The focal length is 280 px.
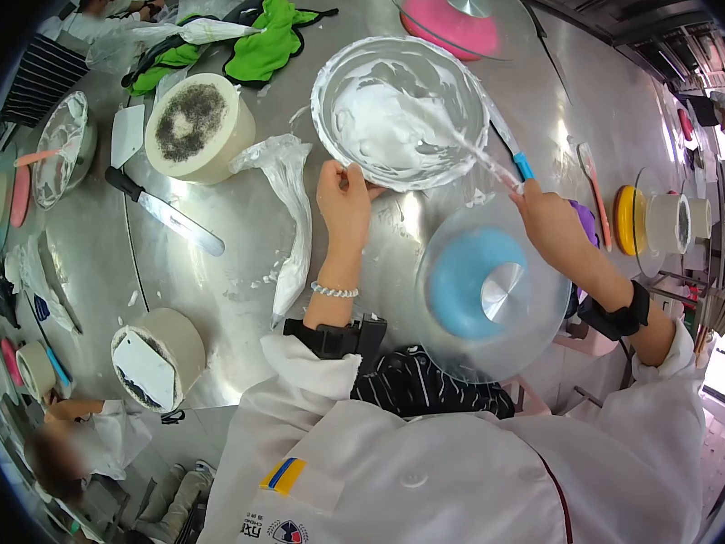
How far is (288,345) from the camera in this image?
0.890 feet

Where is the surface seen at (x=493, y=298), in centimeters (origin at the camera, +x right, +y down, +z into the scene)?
(19.0, 3.7, 37.2)

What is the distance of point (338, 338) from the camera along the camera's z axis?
28.9 cm

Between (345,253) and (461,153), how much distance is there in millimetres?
229

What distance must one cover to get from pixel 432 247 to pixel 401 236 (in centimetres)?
5.1

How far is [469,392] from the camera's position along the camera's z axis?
36.3 centimetres

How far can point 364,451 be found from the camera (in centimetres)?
18.7

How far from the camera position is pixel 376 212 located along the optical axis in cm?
41.8

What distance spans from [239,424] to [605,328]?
0.427 metres

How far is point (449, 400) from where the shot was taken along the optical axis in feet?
1.121

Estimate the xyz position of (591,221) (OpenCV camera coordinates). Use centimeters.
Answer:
(44.2, -10.4, 40.0)

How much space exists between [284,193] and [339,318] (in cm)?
18.8

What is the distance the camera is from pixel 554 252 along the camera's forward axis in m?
0.227

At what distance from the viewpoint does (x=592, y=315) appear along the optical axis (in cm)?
23.8

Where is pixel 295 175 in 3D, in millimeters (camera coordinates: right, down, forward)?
(-92, -131, 355)

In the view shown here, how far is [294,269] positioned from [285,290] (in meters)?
0.032

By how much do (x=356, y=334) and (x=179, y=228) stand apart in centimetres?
32.9

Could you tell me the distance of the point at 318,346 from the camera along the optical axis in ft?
0.923
